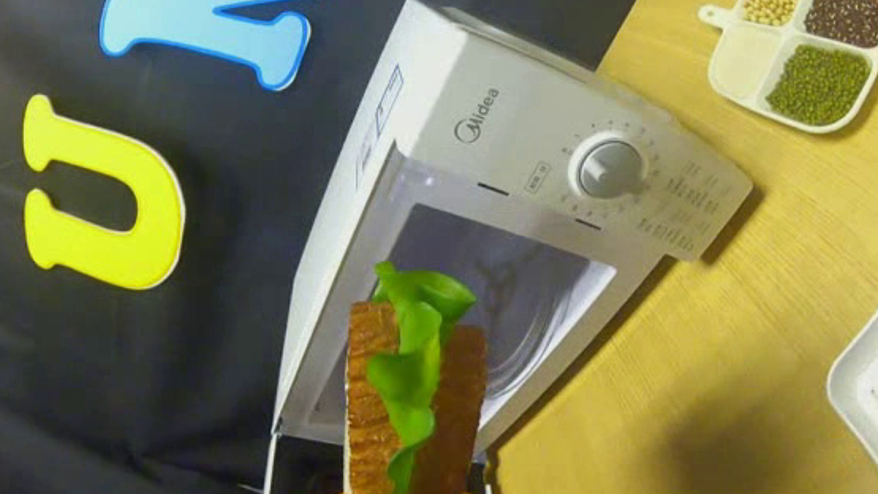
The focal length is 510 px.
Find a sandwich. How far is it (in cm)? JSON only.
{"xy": [413, 350], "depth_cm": 10.7}
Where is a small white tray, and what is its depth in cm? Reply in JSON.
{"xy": [750, 54], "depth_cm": 28.2}
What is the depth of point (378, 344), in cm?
12.0
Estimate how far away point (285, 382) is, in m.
0.460
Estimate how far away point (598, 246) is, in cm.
34.0
